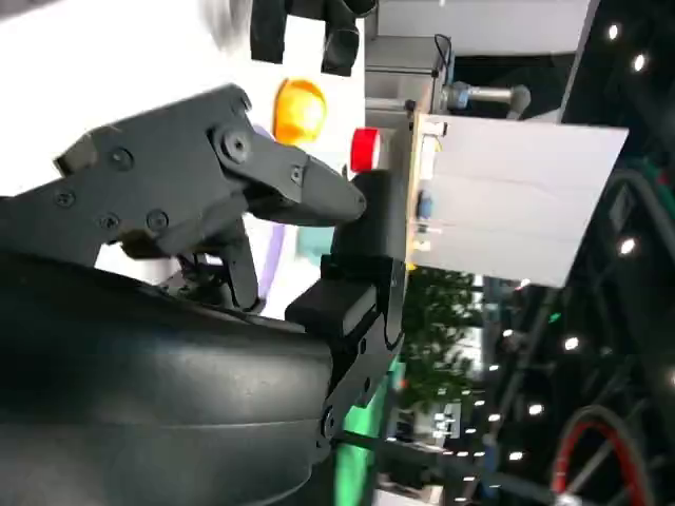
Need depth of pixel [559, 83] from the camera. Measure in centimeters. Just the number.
272.1
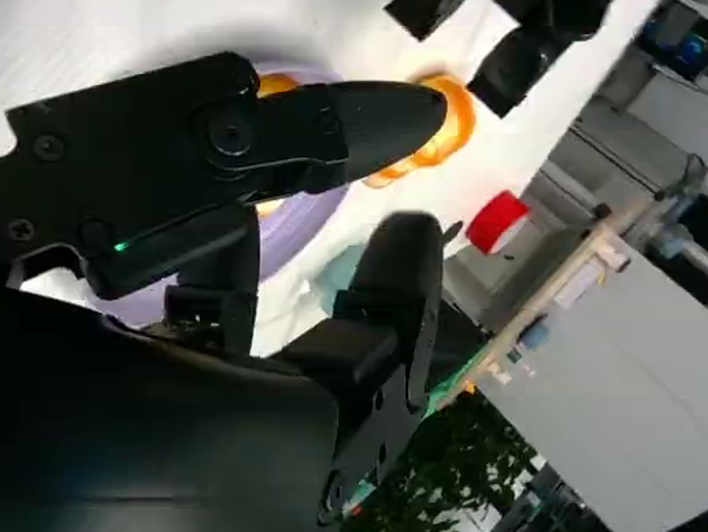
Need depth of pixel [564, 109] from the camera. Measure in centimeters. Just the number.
70.0
